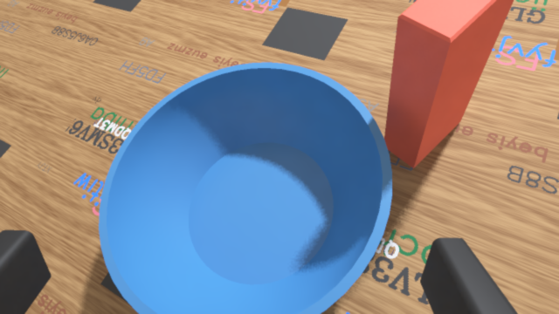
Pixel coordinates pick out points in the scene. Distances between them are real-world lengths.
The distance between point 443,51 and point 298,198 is 8.9 cm.
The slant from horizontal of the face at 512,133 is 0°.
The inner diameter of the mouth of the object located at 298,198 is 10.9 cm.
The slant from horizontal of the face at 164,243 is 53°.
